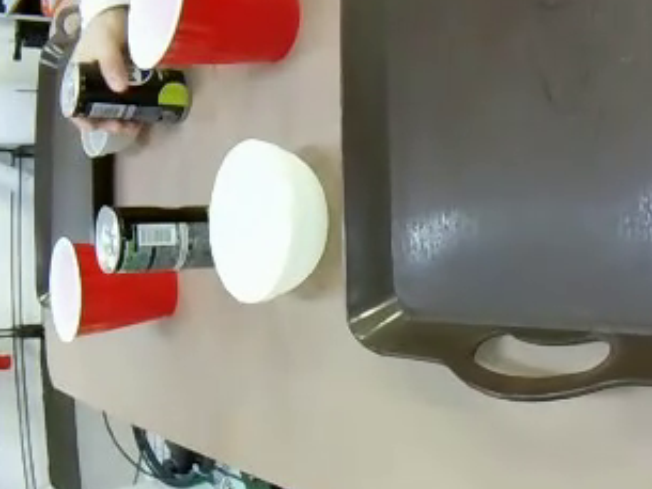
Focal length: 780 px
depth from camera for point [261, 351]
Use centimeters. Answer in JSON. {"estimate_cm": 62.4}
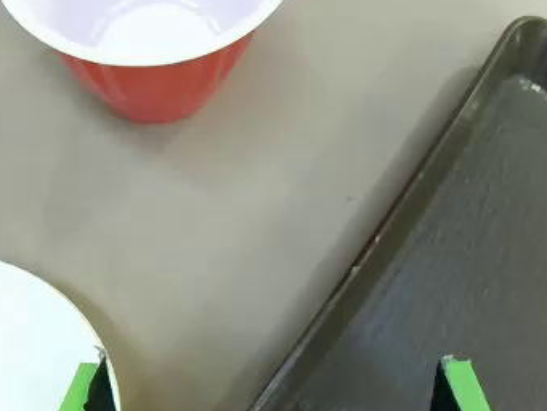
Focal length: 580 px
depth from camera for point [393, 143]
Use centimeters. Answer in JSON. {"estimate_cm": 27.3}
